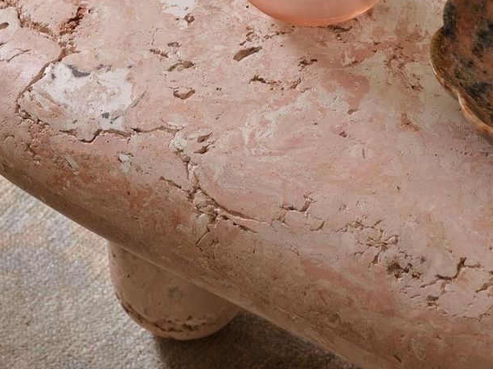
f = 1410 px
Along the camera's viewing axis, the cylindrical table leg seen at (165, 299) is six feet out.
Relative to the camera, the point at (307, 182) sits at a depth of five feet.
The z-distance from the camera to the point at (257, 359) is six feet.
From the lens, the point at (322, 104) is about five feet away.
